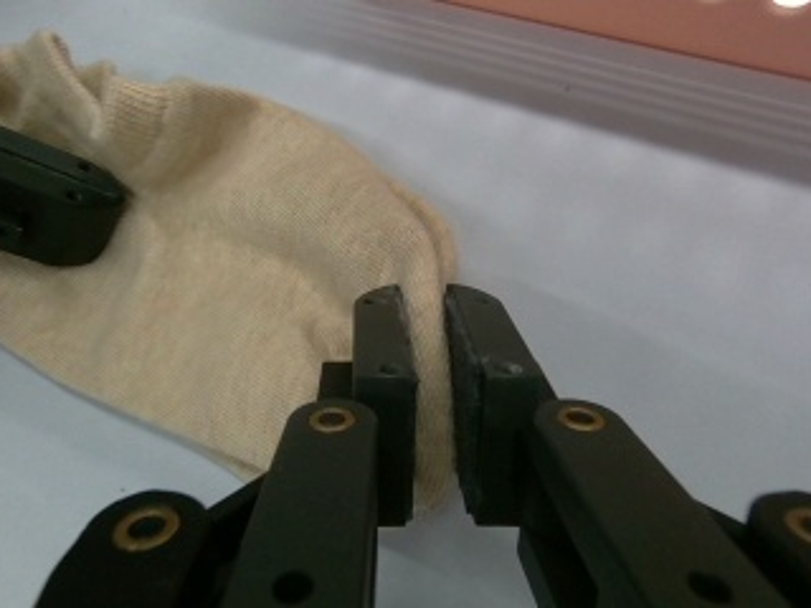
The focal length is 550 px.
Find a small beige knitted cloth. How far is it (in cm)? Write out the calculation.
Pixel: (191, 328)
Edges: (142, 415), (289, 110)
Apparent size = sqrt((289 - 142)**2 + (415 - 110)**2) = 339 px
Real size ~ 7.4 cm
Depth = focal length * real size / apparent size = 550 * 7.4 / 339 = 12.0 cm
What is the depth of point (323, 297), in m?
0.106
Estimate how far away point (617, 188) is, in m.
0.130
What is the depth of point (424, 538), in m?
0.108
